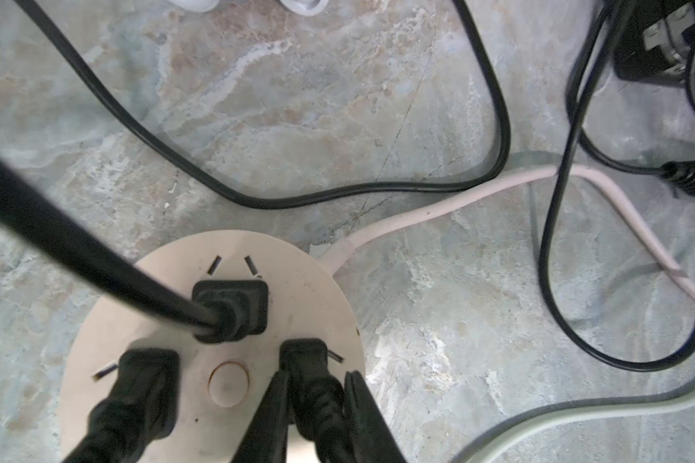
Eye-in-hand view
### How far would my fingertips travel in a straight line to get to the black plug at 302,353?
about 1.2 centimetres

